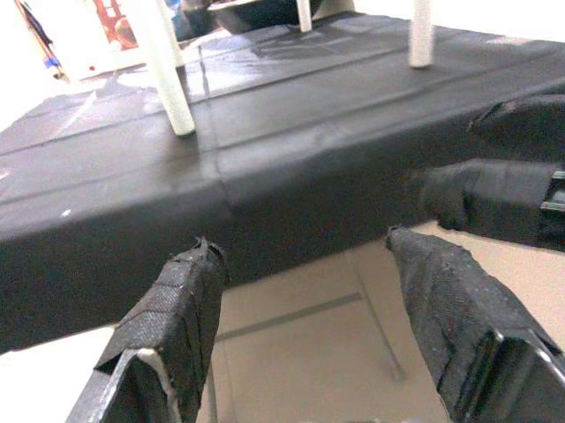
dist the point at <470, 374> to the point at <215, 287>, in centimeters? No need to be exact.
~6 centimeters.
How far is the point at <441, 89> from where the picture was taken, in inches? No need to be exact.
~17 inches.
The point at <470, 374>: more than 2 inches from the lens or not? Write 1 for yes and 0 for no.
1
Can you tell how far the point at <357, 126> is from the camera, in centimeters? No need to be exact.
~38 centimeters.
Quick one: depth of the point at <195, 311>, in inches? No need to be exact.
~3 inches.
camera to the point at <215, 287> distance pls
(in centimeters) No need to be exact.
~9 centimeters.
